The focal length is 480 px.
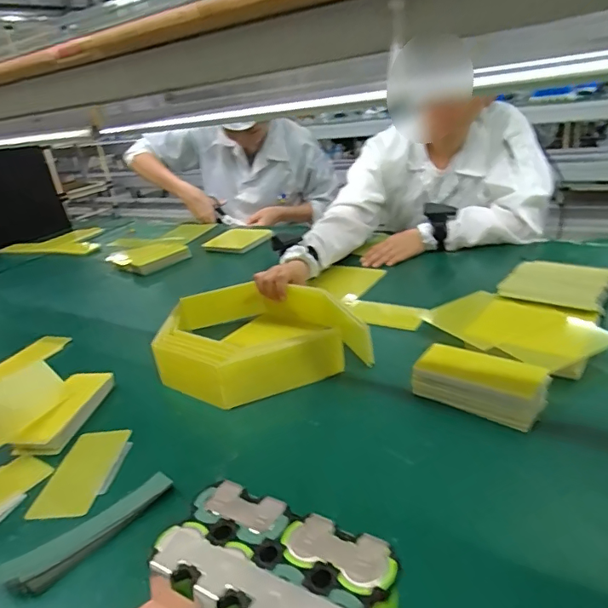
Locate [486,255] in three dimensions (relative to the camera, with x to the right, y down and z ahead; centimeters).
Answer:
(39.4, -10.6, 104.2)

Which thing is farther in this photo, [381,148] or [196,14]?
[381,148]

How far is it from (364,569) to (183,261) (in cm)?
113.0

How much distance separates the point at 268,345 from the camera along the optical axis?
0.661 metres

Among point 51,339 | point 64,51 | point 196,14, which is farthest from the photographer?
point 51,339

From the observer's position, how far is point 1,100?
67.6 cm

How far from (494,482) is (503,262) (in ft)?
2.008

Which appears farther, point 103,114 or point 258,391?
point 258,391

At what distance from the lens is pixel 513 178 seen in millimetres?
1043

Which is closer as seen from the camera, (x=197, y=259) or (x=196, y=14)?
(x=196, y=14)

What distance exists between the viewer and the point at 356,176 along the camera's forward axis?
1.156 m

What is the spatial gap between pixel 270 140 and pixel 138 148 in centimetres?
45.9

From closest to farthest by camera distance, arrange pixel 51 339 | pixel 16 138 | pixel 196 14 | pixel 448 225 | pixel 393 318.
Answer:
1. pixel 196 14
2. pixel 16 138
3. pixel 393 318
4. pixel 51 339
5. pixel 448 225

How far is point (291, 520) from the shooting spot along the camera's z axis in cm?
29.8

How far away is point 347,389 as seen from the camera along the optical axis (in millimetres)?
669

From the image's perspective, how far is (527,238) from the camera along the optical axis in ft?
3.431

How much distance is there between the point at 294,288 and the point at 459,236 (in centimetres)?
42.7

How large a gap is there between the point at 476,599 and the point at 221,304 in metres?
0.613

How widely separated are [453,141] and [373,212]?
0.241 m

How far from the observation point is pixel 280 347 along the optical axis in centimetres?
65.8

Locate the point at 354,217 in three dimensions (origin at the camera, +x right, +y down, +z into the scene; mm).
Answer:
(118, -200, 1122)

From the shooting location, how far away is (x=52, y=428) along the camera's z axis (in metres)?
0.646

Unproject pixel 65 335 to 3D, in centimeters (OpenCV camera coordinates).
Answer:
(-46.8, 6.3, 95.1)
